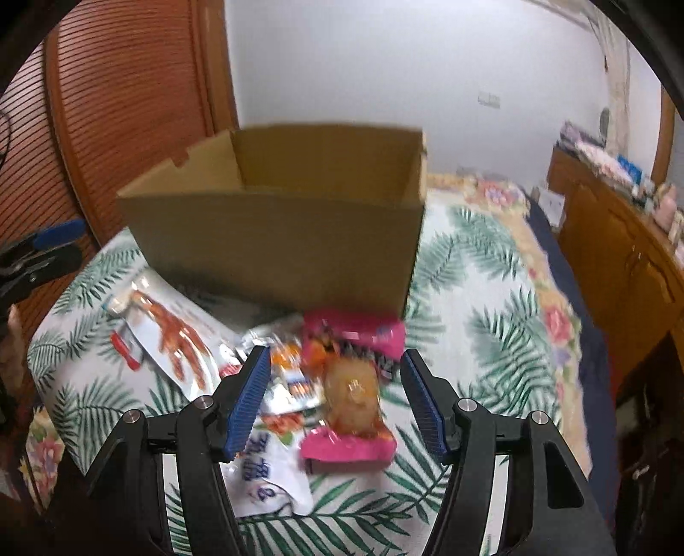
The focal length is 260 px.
Input: What's the depth to the open cardboard box at pixel 278,231? Tell me briefly.
Output: Approximately 0.172 m.
Input: how far away is the pink packet at pixel 351,398 from the camera in this shot
Tell me briefly.
Output: Roughly 0.151 m from the viewpoint.
Input: how far between the open cardboard box at pixel 278,231 and the pink packet at pixel 351,398
Tell me briefly.
Output: roughly 0.118 m
Input: How far back from the lens is the spot at pixel 196,149? Tell me briefly.
Output: Around 0.306 m.
Input: Depth ordering question: the spot at pixel 231,156 in front of the spot at pixel 383,142 relative to the camera?
Output: No
Input: What's the as-the-crow-flies distance from the spot at pixel 301,185 to the spot at pixel 505,177? Tell me briefly.
Output: Somewhere around 1.981 m.
